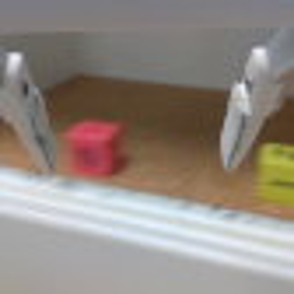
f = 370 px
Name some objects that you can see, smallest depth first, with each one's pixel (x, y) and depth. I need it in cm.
yellow cube: [274, 162], 30.9 cm
red cube: [92, 145], 35.0 cm

